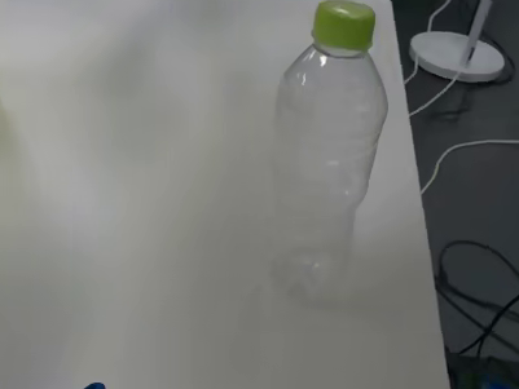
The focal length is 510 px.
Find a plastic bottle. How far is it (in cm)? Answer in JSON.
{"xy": [331, 113], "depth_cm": 27.1}
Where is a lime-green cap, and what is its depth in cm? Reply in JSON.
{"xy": [333, 21], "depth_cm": 24.8}
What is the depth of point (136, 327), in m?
0.35
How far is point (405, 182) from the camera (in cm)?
50.0
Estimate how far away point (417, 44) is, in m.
2.40
